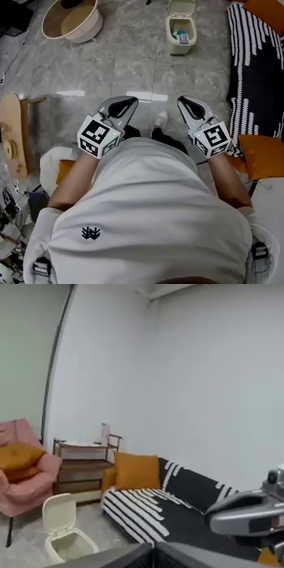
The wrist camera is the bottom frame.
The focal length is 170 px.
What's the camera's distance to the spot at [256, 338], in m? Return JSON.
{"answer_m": 1.28}
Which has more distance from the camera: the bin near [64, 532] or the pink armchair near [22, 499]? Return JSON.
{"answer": "pink armchair"}
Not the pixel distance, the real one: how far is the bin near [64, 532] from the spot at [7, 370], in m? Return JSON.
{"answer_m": 1.69}
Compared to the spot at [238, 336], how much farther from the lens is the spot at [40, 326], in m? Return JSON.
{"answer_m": 0.28}
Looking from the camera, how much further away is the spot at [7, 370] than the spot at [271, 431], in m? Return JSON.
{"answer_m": 0.41}
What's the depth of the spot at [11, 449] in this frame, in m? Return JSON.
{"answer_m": 1.25}
